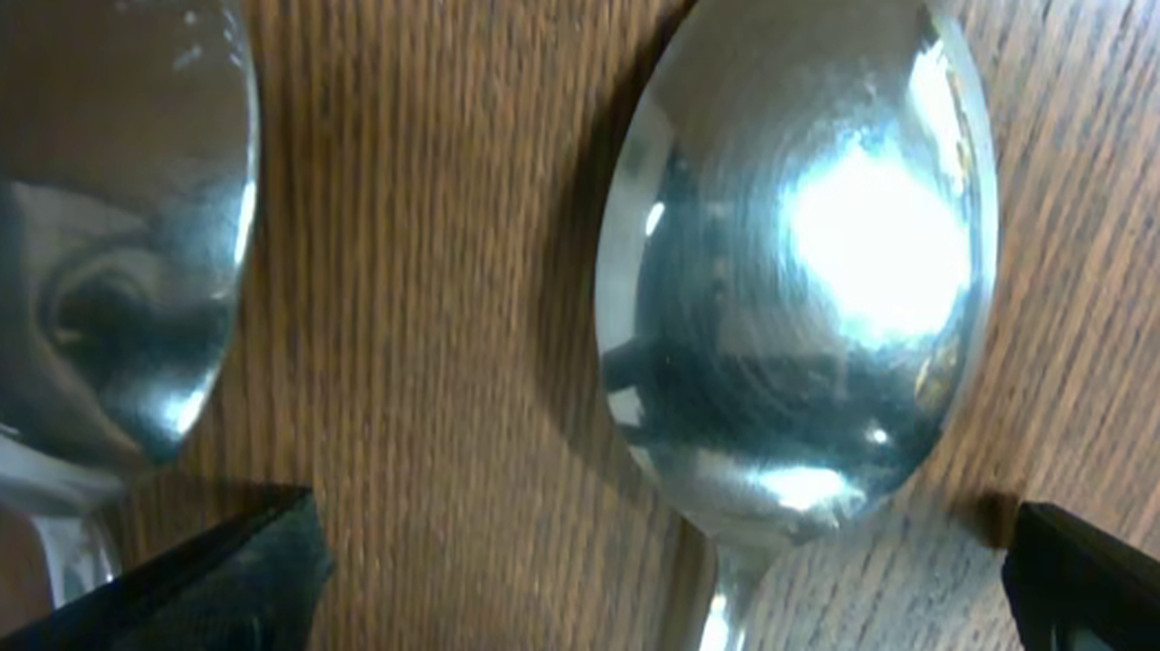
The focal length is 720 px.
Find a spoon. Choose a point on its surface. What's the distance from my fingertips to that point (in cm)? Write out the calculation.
Where the fingertips would meet: at (658, 533), depth ≈ 9.5 cm
Spoon: at (795, 242), depth ≈ 7.3 cm
Forward = object depth - fingertip depth = 7.3 - 9.5 = -2.2 cm
Right of the fingertips ≈ 1.4 cm
Down from the fingertips ≈ -3.8 cm
Distance = √(forward² + right² + down²) = √((-2.2)² + 1.4² + (-3.8)²) = 4.6 cm
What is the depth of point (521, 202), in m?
0.083
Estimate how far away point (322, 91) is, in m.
0.078
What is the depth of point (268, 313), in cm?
8.7
